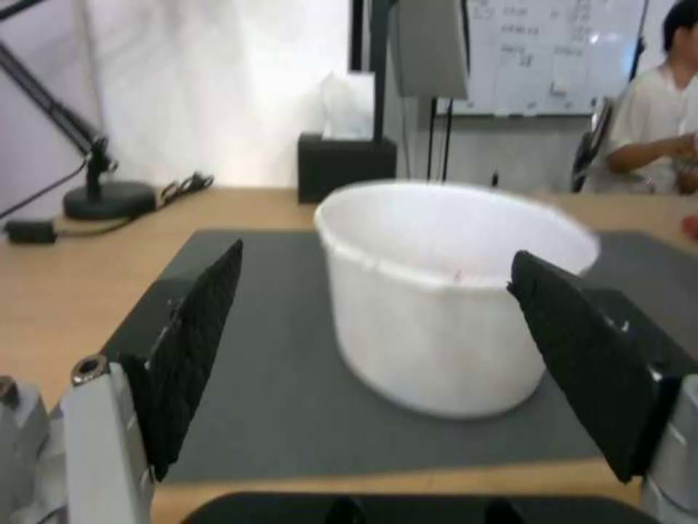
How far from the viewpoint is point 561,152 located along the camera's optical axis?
10.084 ft

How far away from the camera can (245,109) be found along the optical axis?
2.551 feet

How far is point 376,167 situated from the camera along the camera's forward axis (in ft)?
2.292

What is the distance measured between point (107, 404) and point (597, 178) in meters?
2.375

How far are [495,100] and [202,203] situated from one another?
2.659 m

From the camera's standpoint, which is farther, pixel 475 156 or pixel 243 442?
pixel 475 156

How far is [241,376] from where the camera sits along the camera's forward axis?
0.958 ft

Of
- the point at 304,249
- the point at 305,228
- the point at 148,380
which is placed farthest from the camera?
the point at 305,228

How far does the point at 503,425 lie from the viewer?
0.258 meters

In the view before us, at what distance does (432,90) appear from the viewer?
1.854m

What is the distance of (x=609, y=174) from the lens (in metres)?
1.859

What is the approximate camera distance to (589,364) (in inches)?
3.37

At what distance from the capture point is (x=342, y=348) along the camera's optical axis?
308mm

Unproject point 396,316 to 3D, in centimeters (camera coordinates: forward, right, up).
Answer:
(23.7, 3.2, -2.7)

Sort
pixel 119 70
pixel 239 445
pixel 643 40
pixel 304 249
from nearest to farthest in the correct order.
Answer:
pixel 239 445 < pixel 304 249 < pixel 119 70 < pixel 643 40

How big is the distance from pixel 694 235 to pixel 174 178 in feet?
3.393

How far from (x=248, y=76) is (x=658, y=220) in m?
0.874

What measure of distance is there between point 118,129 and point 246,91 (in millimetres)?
292

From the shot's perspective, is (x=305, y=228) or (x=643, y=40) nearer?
(x=305, y=228)

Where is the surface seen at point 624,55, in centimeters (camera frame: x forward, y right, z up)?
(278.3, 219.8, 124.1)

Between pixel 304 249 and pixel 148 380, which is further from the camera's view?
pixel 304 249

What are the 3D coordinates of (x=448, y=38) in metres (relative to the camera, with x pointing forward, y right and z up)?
(1.628, 0.467, 0.784)

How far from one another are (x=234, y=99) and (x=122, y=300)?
48.9cm
